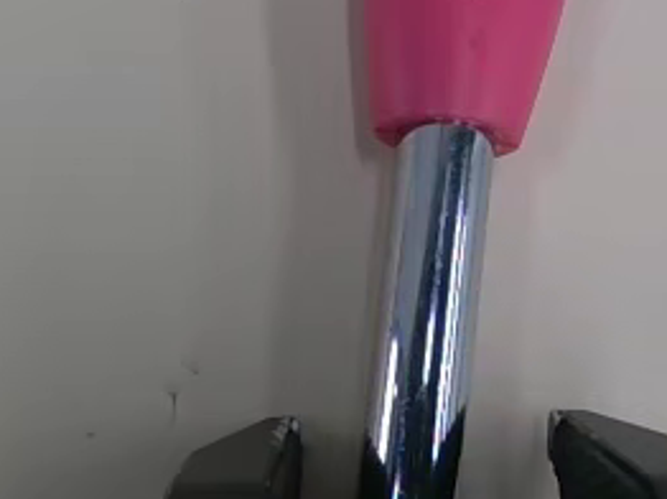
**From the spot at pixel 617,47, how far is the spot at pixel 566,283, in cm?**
2.5

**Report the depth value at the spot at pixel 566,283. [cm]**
10.0

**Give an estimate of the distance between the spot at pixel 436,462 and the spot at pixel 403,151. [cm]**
3.0

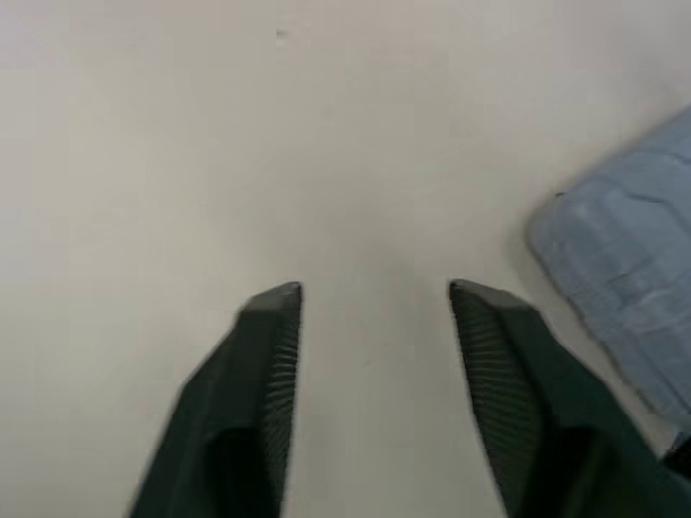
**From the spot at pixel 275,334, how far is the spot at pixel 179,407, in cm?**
1.8

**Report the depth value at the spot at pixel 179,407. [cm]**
6.3

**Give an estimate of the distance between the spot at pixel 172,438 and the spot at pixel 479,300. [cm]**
5.8

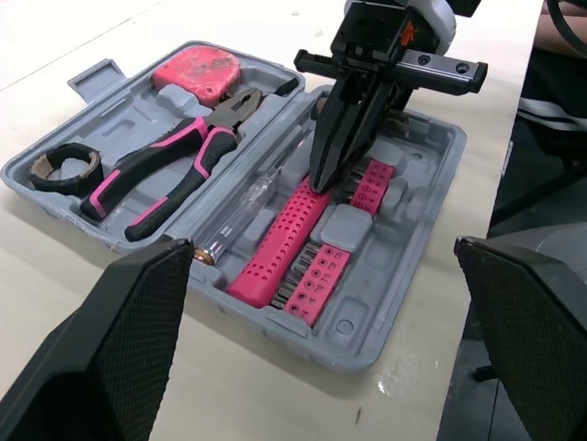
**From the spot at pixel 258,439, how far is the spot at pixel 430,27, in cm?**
22.0

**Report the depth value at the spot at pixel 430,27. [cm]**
20.8

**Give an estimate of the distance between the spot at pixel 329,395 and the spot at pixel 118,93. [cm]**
25.6

